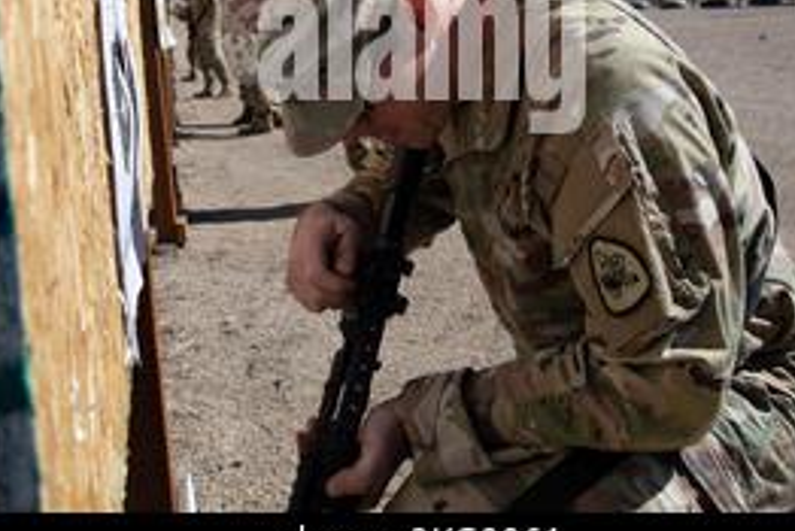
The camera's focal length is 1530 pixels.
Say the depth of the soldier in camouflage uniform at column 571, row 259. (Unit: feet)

Approx. 4.8 feet

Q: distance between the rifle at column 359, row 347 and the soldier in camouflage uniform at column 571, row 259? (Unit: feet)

Approx. 1.1 feet

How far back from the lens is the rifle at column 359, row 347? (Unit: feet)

Approx. 5.5 feet

